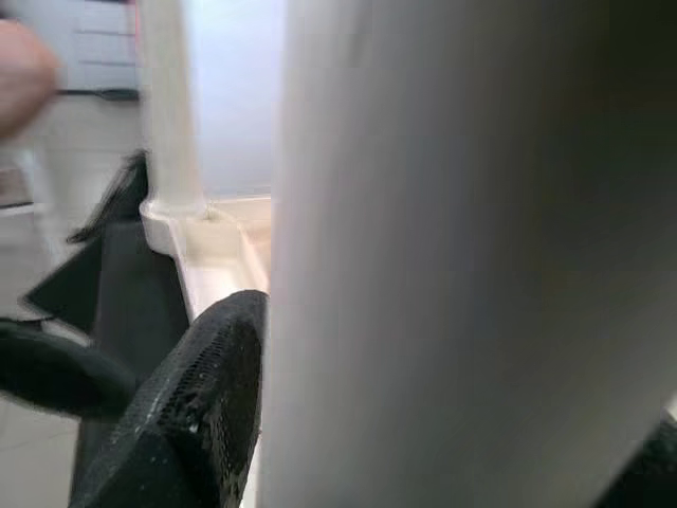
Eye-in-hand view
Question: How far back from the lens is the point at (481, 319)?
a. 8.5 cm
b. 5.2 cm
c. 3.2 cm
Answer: b

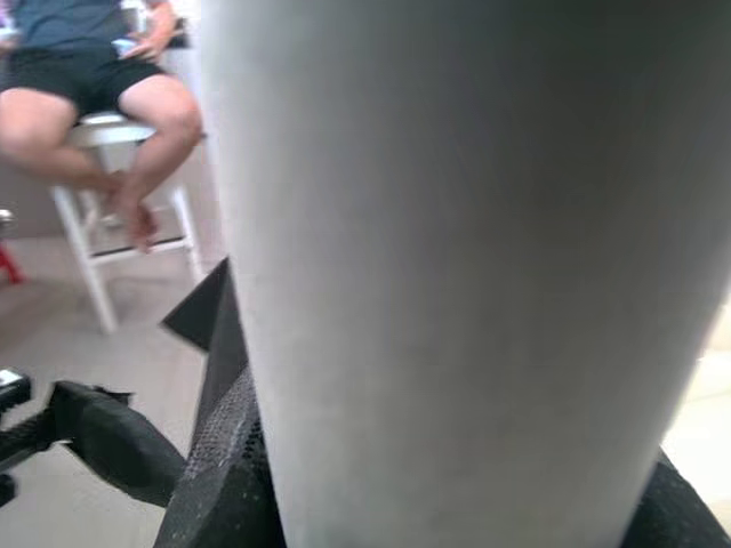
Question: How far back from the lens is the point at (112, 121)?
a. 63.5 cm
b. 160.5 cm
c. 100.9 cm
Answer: c

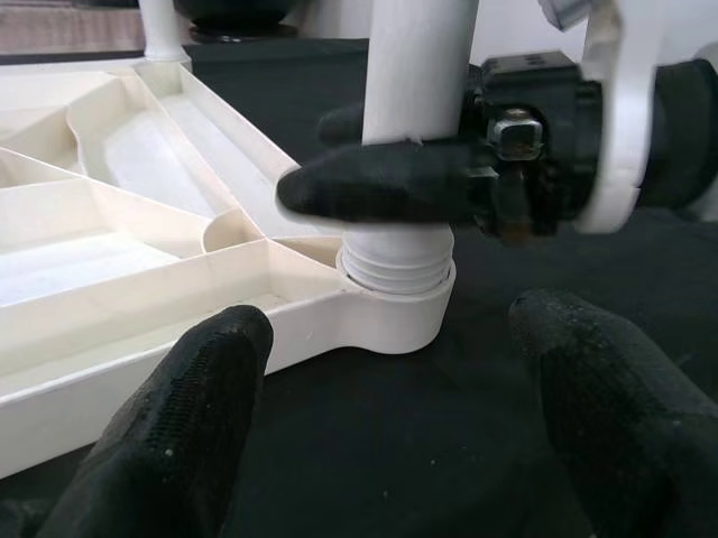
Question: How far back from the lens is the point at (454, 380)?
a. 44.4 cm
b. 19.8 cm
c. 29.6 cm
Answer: b

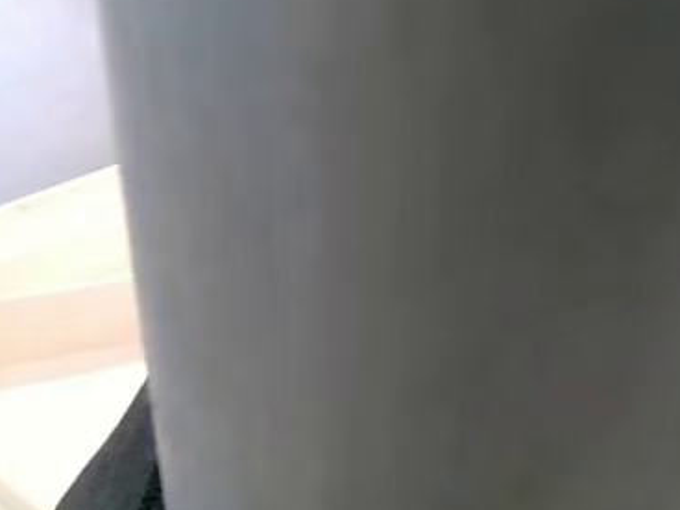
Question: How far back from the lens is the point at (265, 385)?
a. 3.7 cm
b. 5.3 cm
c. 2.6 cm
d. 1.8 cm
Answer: b

